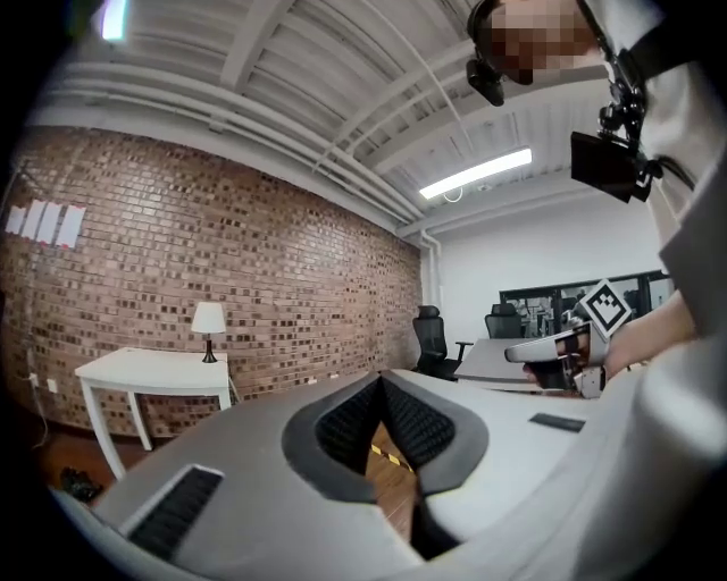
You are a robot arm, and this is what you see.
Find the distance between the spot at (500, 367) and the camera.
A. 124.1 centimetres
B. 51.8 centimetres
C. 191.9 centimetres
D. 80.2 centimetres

D

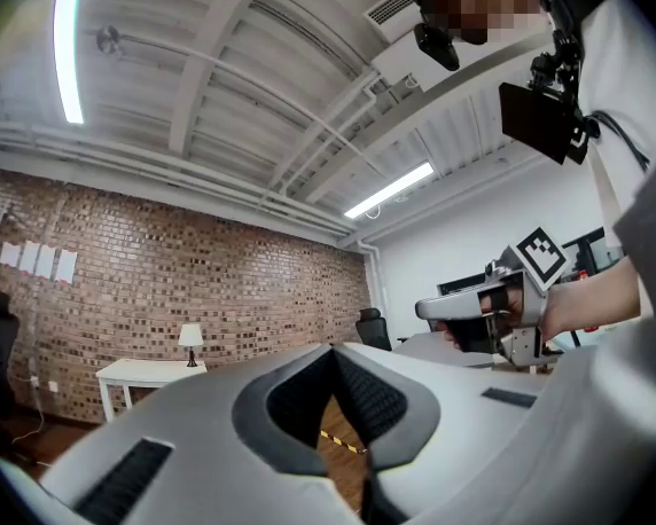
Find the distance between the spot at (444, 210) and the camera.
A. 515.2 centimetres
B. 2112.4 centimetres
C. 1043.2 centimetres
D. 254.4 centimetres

D

